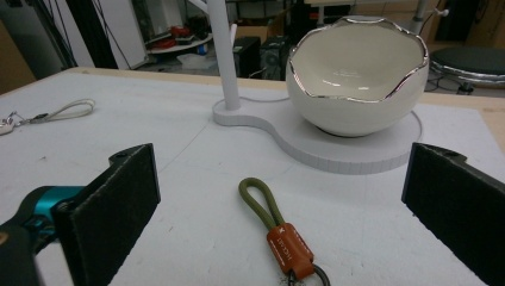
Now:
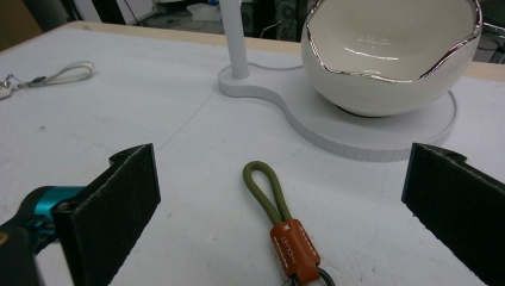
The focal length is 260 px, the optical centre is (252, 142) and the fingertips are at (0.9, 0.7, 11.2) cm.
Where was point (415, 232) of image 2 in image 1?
[396, 231]
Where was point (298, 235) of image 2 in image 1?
[292, 236]
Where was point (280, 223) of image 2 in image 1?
[275, 227]
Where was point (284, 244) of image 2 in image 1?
[279, 245]
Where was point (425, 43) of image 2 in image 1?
[389, 75]
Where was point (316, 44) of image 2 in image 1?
[298, 76]
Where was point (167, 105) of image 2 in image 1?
[165, 135]
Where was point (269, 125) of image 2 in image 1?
[261, 148]
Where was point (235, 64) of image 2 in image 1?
[228, 97]
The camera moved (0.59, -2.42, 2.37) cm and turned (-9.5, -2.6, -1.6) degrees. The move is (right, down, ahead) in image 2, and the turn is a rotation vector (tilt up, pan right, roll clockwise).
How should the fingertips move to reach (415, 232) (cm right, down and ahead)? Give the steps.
Same point in image 1: (396, 231)
Lens distortion: small
Without the rotation = (396, 231) rotated by (9.5, 2.6, 1.6) degrees = (403, 191)
Disparity in y = 191 - 232 = -41 px
Pixels from centre = 191 - 142 = 49 px
Depth = (focal length * move down - pixels from centre * move ahead) / disparity = (260 * (-2.42) - 49 * 2.37) / (-41) = (-629.2 - 116.13) / (-41) = -745.33 / (-41) = 18.2 cm
Right of the camera = (x - centre x) * depth / focal length = (415 - 252) * 18.2 / 260 = 11.4 cm
Down from the camera = (y - centre y) * depth / focal length = (232 - 142) * 18.2 / 260 = 6.3 cm
From the fingertips = (right, down, depth) - fingertips = (11.4, 6.3, 18.2) - (0.9, 0.7, 11.2) = (10.5, 5.6, 7.0) cm
Is that point where the fingertips would close? no
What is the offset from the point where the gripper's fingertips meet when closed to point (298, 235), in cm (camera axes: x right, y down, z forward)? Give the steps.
Same point in image 1: (292, 236)
Lens distortion: small
Without the rotation = (292, 236) rotated by (9.5, 2.6, 1.6) degrees = (300, 191)
Disparity in y = 191 - 235 = -44 px
Pixels from centre = 191 - 142 = 49 px
Depth = (focal length * move down - pixels from centre * move ahead) / disparity = (260 * (-2.42) - 49 * 2.37) / (-44) = (-629.2 - 116.13) / (-44) = -745.33 / (-44) = 16.9 cm
Right of the camera = (x - centre x) * depth / focal length = (298 - 252) * 16.9 / 260 = 3.0 cm
Down from the camera = (y - centre y) * depth / focal length = (235 - 142) * 16.9 / 260 = 6.0 cm
From the fingertips = (right, down, depth) - fingertips = (3.0, 6.0, 16.9) - (0.9, 0.7, 11.2) = (2.1, 5.3, 5.7) cm
Is that point where the fingertips would close? no
